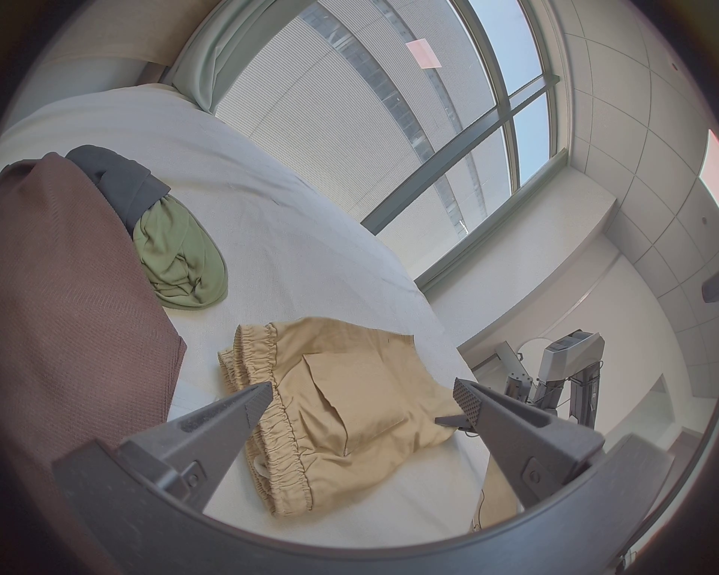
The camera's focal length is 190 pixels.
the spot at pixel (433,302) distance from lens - 2057 millimetres
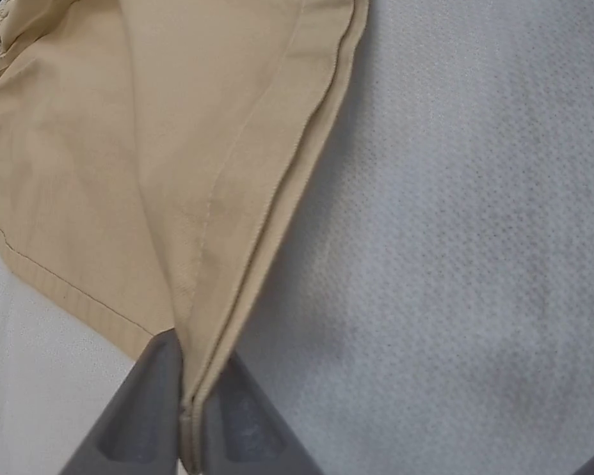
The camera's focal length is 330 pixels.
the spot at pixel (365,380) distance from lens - 86 millimetres
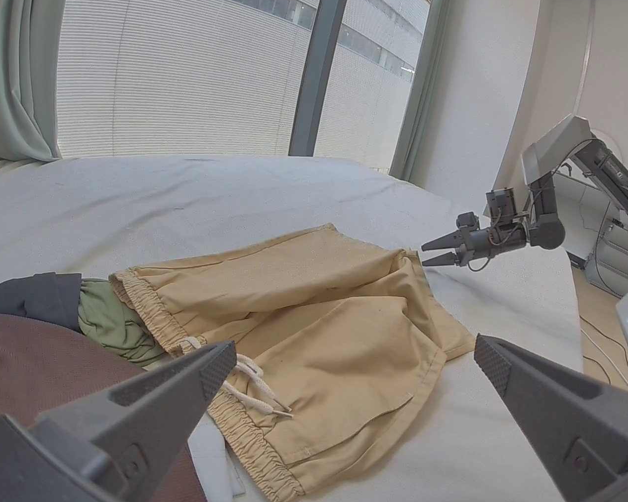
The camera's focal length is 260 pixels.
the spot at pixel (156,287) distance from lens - 276 millimetres
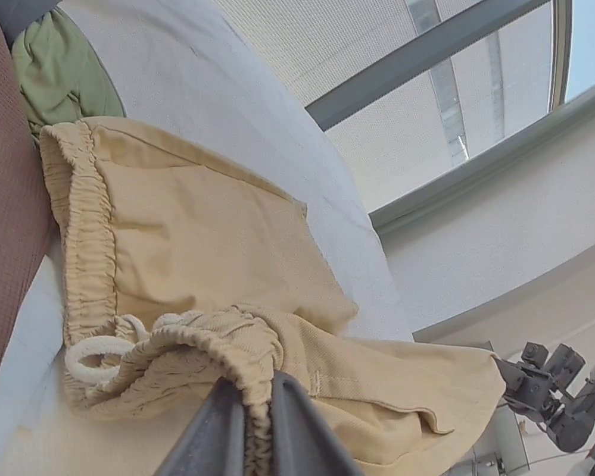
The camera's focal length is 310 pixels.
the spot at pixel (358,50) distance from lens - 1287 millimetres
